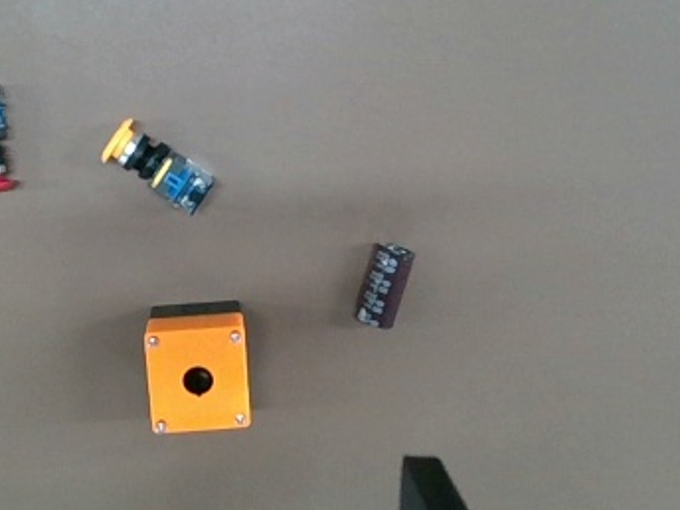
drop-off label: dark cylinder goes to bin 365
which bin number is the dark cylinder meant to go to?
bin 365
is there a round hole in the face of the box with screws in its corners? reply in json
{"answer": true}
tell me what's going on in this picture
a few electrical-looking parts are spread out on a plain grey surface, seen from above. there's an orange box with a hole in it, a yellow-topped push button with a blue base, and a dark cylinder with pale markings. another part is cut off at the left edge, and a black piece that's probably the gripper pokes in at the bottom.
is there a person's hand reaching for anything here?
no, there's no hand in view.
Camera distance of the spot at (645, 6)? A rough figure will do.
~24 inches
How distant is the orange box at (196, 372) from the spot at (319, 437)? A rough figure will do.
~5 inches
